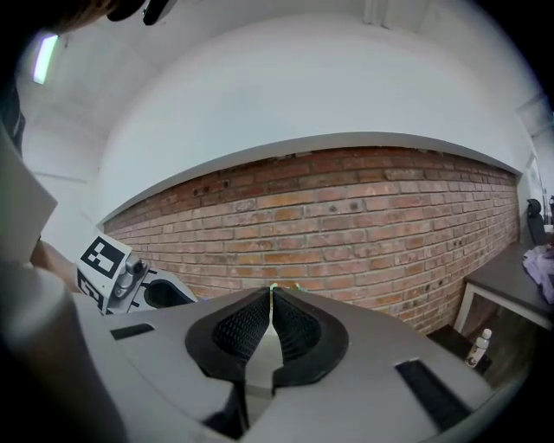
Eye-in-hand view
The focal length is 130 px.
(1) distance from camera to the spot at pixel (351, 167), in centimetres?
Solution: 46.4 cm
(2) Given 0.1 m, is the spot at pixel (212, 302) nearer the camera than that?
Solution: Yes
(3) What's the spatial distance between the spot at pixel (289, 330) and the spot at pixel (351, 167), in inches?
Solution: 22.4 in
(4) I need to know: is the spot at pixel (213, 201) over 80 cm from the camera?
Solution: No
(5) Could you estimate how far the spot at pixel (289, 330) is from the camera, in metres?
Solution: 0.074 m
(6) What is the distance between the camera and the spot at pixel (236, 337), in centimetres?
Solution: 6.1 cm
